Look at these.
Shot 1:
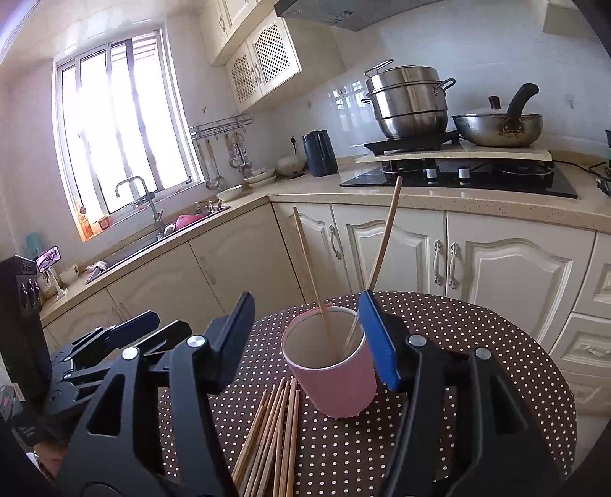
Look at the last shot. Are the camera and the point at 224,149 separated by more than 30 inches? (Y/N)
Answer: Y
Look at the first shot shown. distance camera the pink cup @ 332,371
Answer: About 6.5 inches
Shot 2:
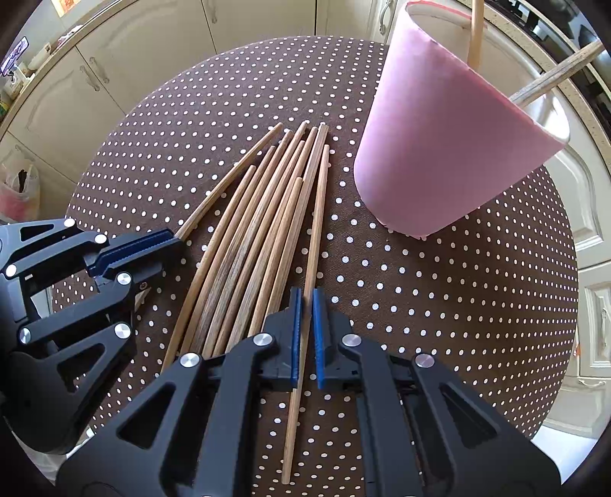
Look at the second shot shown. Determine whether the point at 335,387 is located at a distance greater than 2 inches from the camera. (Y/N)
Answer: Y
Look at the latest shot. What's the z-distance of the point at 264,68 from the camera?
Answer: About 7.0 inches
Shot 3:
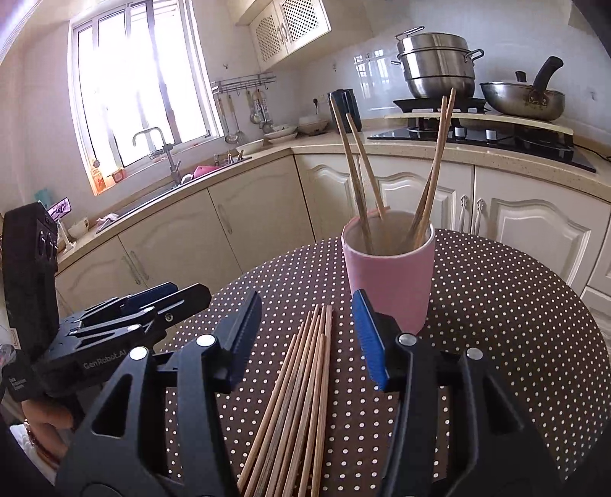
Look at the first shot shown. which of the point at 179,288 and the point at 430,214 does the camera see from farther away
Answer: The point at 179,288
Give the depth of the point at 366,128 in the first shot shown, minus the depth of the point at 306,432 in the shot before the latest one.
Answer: 43.4 inches
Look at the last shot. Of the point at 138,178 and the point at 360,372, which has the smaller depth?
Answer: The point at 360,372
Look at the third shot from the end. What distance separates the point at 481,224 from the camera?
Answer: About 16.8 inches
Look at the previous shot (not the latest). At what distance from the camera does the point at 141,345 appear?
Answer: About 4.3 inches
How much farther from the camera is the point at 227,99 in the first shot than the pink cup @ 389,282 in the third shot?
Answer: 48.9 inches
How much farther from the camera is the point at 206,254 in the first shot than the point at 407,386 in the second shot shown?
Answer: 34.9 inches
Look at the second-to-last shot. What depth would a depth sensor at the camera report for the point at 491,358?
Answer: About 4.2 inches
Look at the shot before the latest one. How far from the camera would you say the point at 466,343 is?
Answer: About 4.4 inches
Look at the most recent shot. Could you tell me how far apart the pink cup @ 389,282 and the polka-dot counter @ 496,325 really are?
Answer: About 5.9 inches
